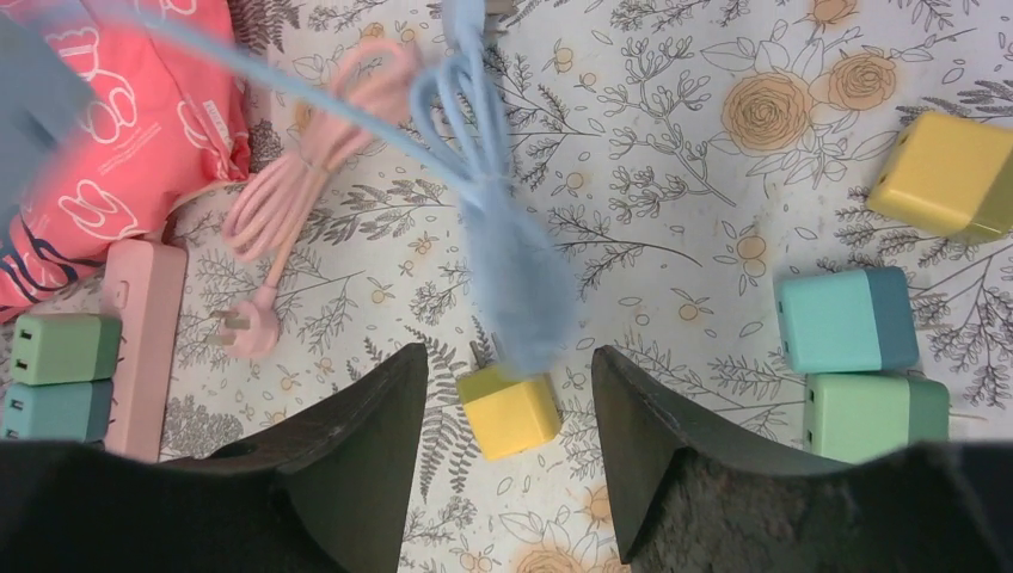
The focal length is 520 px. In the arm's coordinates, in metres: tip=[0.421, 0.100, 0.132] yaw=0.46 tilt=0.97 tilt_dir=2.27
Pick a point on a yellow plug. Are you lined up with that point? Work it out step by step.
Yellow plug: pixel (511, 412)
Spot straight below the gripper: (591, 340)
Gap right in the picture ≈ -0.035 m
Gap up in the picture ≈ -0.035 m
Picture right, in the arm's axes = (cos(yaw), sin(yaw)) = (cos(0.46), sin(0.46)) = (0.896, 0.444)
Picture up, in the arm's axes = (-sin(yaw), cos(yaw)) = (-0.444, 0.896)
Move = gap right × picture right + gap up × picture up = -0.035 × (0.896, 0.444) + (-0.035) × (-0.444, 0.896) = (-0.016, -0.047) m
Goal = tip + move = (0.421, 0.100) + (-0.016, -0.047) = (0.405, 0.053) m
Distance to move = √((-0.016)² + (-0.047)²) = 0.050 m
Lined up (within 0.02 m)? 0.050 ≥ 0.02, so no
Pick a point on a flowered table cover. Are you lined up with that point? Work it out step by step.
Flowered table cover: pixel (708, 112)
Spot straight below the gripper: (591, 340)
Gap right in the picture ≈ 0.060 m
Gap up in the picture ≈ 0.112 m
Picture right, in the arm's axes = (cos(yaw), sin(yaw)) = (cos(0.46), sin(0.46)) = (0.896, 0.444)
Picture up, in the arm's axes = (-sin(yaw), cos(yaw)) = (-0.444, 0.896)
Move = gap right × picture right + gap up × picture up = 0.060 × (0.896, 0.444) + 0.112 × (-0.444, 0.896) = (0.004, 0.127) m
Goal = tip + move = (0.421, 0.100) + (0.004, 0.127) = (0.425, 0.227) m
Distance to move = √(0.004² + 0.127²) = 0.127 m
Lined up (within 0.02 m)? 0.127 ≥ 0.02, so no
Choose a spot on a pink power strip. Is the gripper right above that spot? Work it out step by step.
Pink power strip: pixel (146, 267)
Spot straight below the gripper: (591, 340)
Gap right in the picture ≈ -0.289 m
Gap up in the picture ≈ 0.046 m
Picture right, in the arm's axes = (cos(yaw), sin(yaw)) = (cos(0.46), sin(0.46)) = (0.896, 0.444)
Picture up, in the arm's axes = (-sin(yaw), cos(yaw)) = (-0.444, 0.896)
Move = gap right × picture right + gap up × picture up = -0.289 × (0.896, 0.444) + 0.046 × (-0.444, 0.896) = (-0.279, -0.087) m
Goal = tip + move = (0.421, 0.100) + (-0.279, -0.087) = (0.142, 0.013) m
Distance to move = √((-0.279)² + (-0.087)²) = 0.292 m
Lined up (within 0.02 m)? 0.292 ≥ 0.02, so no
